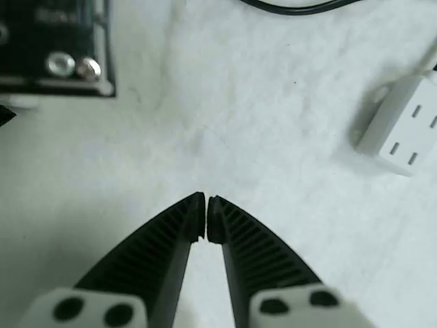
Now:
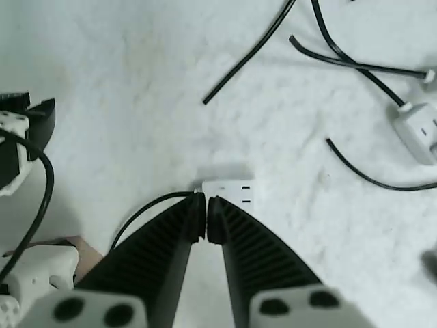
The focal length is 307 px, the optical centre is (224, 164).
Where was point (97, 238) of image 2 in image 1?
out of view
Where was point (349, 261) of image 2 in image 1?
[239, 142]
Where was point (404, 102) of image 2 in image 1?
out of view
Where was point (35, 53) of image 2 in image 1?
out of view
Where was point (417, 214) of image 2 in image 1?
[330, 54]
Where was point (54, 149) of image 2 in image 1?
out of view
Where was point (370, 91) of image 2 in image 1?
out of view
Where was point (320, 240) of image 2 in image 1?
[191, 117]
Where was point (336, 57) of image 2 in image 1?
out of view
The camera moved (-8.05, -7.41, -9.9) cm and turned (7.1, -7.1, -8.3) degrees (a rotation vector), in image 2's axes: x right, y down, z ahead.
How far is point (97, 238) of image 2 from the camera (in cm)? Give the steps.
In image 1: out of view, so can't triangulate
Estimated depth ≈ 29.5 cm
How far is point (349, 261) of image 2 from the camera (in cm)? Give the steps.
In image 1: (239, 142)
Lens distortion: small
With the camera's turn undone = (239, 142) rotated by (-7.1, 7.1, 8.3) degrees = (278, 185)
Disparity in y = 185 - 261 = -76 px
Pixels from centre = 185 - 164 = 21 px
Depth = (focal length * move down - pixels from centre * move ahead) / disparity = (307 * (-7.41) - 21 * (-9.9)) / (-76) = (-2274.87 - (-207.9)) / (-76) = -2066.97 / (-76) = 27.2 cm
